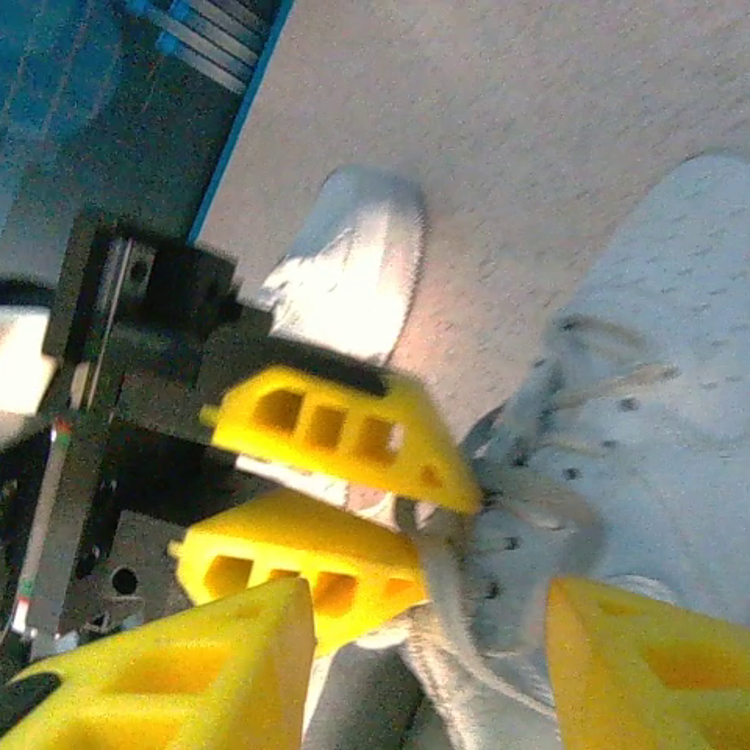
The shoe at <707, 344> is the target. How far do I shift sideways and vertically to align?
0.077 m right and 0.007 m up
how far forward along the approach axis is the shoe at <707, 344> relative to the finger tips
roughly 0.087 m
